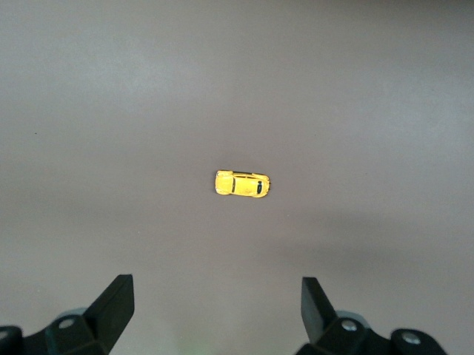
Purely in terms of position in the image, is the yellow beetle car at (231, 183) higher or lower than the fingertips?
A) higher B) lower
A
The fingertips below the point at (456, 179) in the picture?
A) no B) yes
B
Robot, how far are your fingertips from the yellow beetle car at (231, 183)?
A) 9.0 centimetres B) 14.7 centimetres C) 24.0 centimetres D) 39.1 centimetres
D
